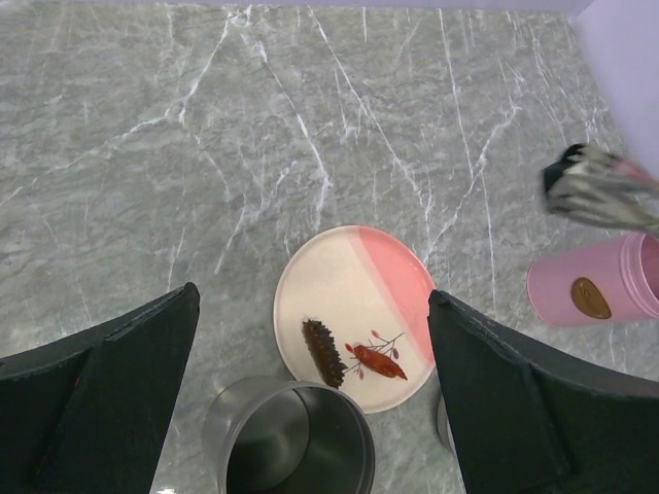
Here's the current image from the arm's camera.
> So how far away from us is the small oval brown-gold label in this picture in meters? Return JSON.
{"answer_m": 0.489}
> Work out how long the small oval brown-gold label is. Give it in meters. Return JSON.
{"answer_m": 0.055}
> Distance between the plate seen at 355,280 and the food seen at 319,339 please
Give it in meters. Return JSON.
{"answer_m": 0.088}
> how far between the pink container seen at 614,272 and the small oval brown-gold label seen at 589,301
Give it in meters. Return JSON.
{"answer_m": 0.050}
